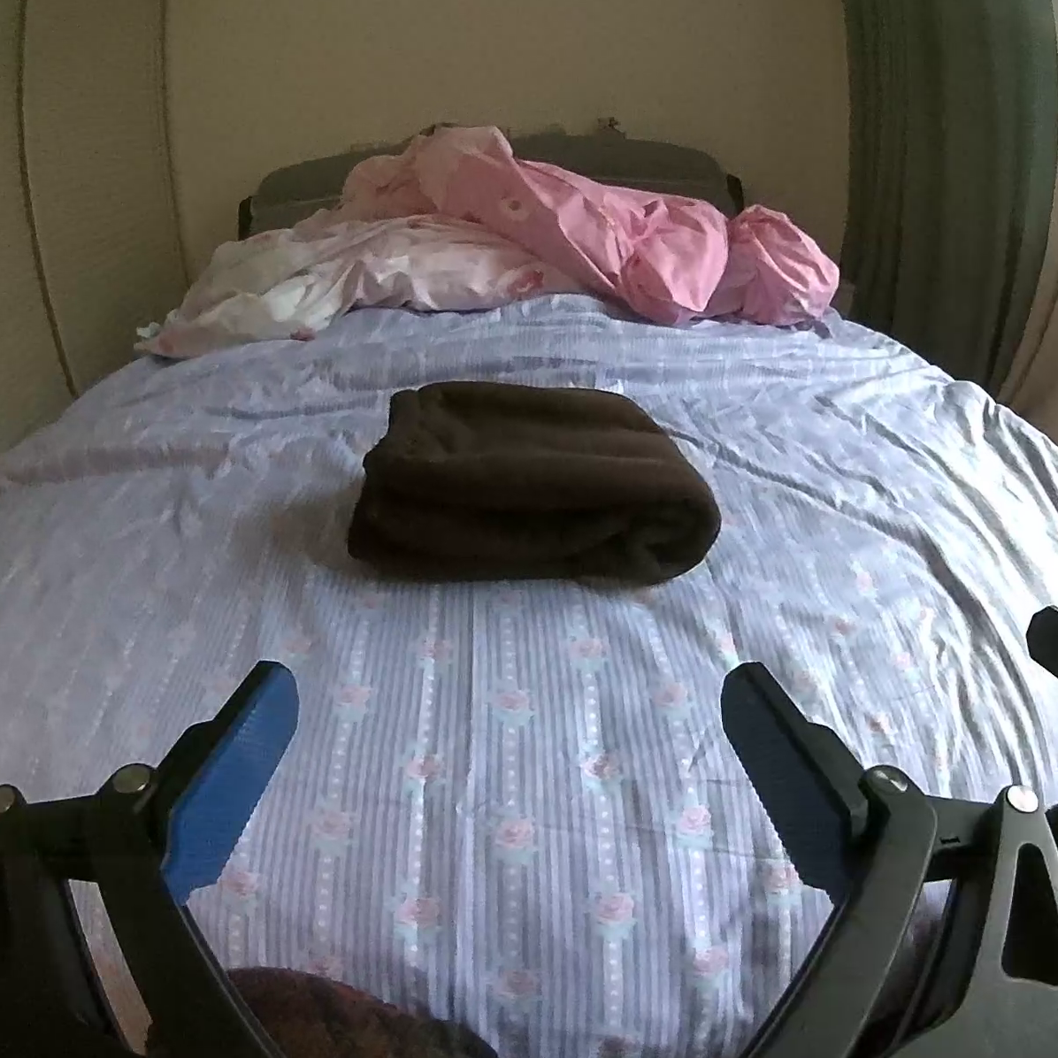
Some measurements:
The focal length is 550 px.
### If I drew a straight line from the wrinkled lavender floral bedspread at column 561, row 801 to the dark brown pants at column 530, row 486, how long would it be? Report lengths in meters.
0.201 meters

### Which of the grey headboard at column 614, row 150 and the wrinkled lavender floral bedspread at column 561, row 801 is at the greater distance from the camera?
the grey headboard

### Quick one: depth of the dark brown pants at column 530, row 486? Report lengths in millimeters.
364 millimeters

